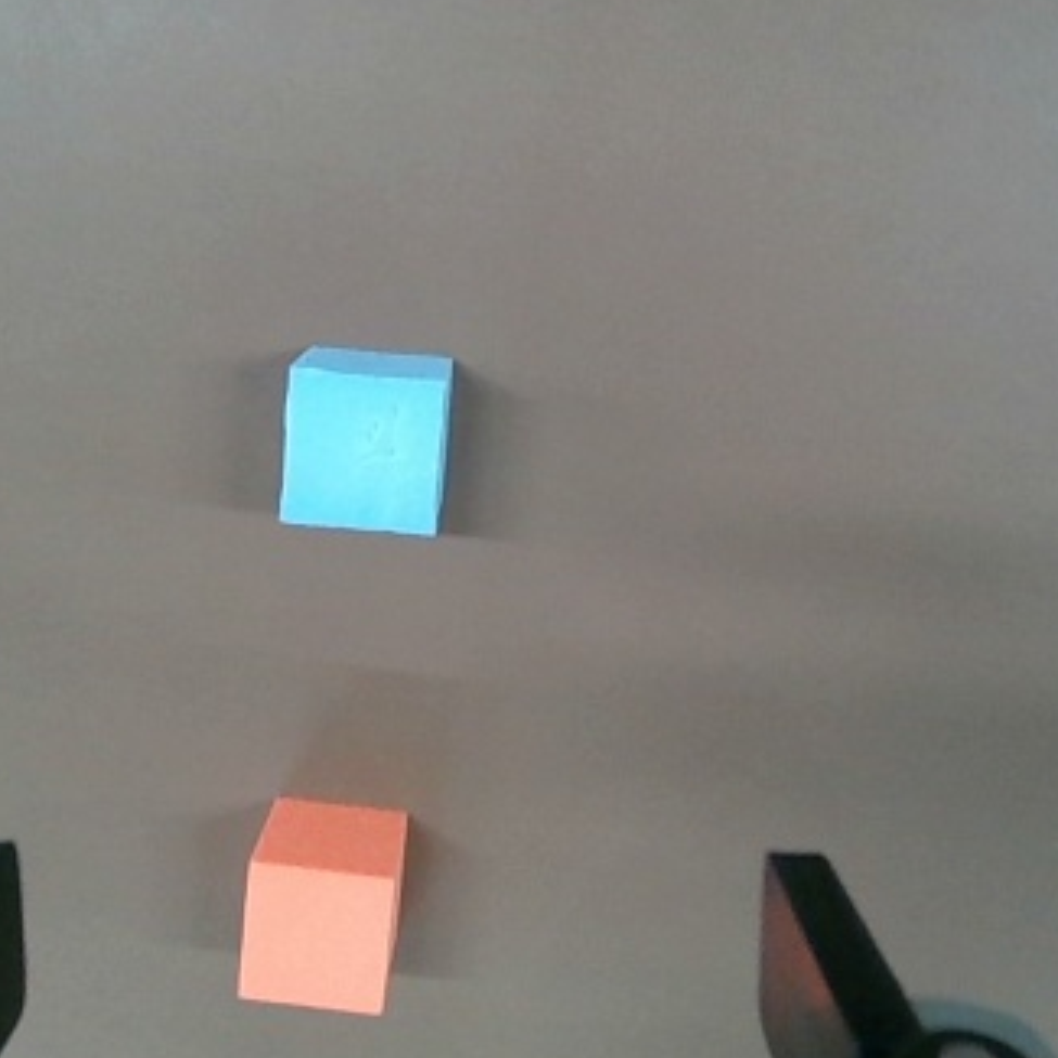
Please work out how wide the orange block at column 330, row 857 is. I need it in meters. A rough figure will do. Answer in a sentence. For the orange block at column 330, row 857, the width is 0.06 meters.
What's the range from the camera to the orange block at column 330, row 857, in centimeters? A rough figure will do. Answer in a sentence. The depth of the orange block at column 330, row 857 is 52 centimeters.
